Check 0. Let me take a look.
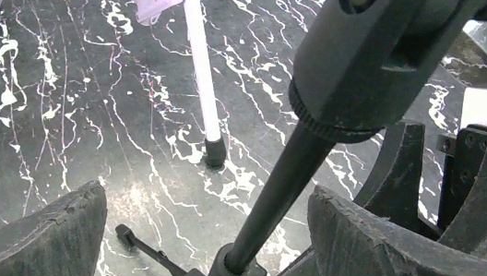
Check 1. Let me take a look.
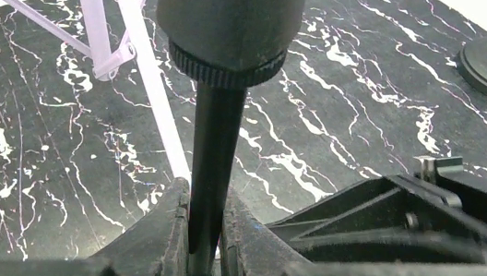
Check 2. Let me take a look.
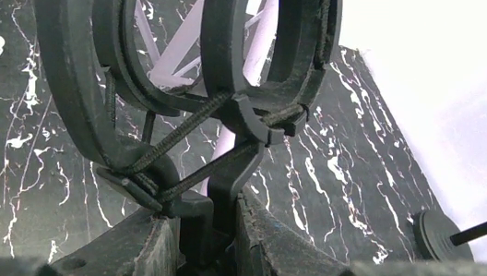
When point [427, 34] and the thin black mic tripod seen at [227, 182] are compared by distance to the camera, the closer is the thin black mic tripod seen at [227, 182].
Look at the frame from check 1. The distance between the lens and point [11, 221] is 322 mm.
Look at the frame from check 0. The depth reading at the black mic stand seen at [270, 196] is 116 mm.
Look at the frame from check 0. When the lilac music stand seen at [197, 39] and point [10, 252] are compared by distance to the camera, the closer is point [10, 252].
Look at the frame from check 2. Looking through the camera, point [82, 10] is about 73 mm away.
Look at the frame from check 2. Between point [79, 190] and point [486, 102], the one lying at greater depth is point [486, 102].
